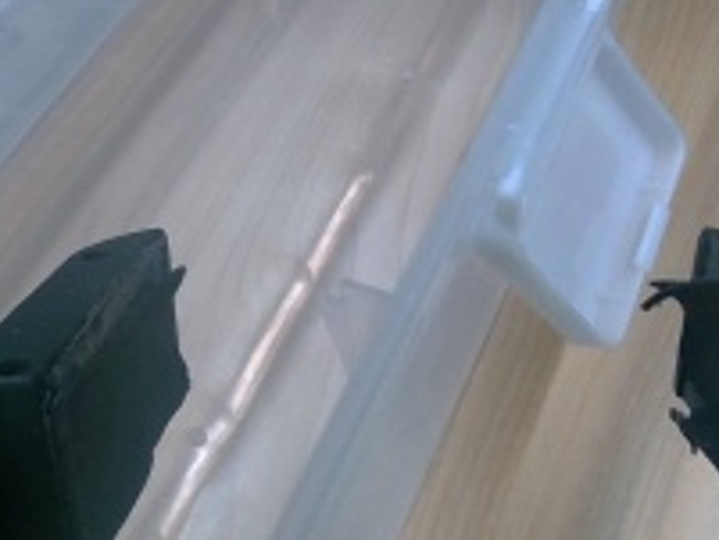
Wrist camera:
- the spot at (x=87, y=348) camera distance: 78 mm
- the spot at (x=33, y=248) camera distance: 291 mm
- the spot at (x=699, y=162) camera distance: 267 mm
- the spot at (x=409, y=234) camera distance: 269 mm
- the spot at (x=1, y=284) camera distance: 284 mm
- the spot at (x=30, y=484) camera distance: 73 mm
